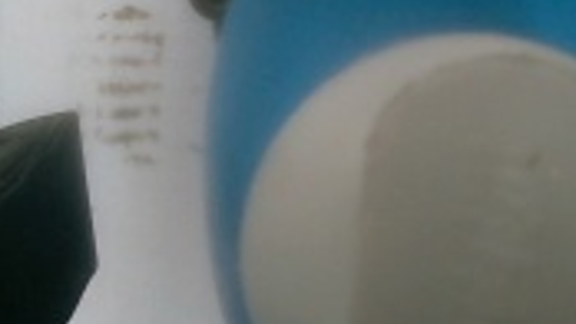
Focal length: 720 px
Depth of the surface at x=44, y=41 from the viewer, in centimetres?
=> Estimated at 33.0cm.
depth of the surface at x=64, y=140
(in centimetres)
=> Around 10.8cm.
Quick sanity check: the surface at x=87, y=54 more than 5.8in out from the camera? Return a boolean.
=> true
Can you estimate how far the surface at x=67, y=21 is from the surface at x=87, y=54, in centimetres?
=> 1.7cm or so.
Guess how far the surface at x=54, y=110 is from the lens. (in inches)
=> It's roughly 13.2in from the lens.
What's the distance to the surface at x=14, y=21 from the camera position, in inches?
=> Approximately 13.0in.
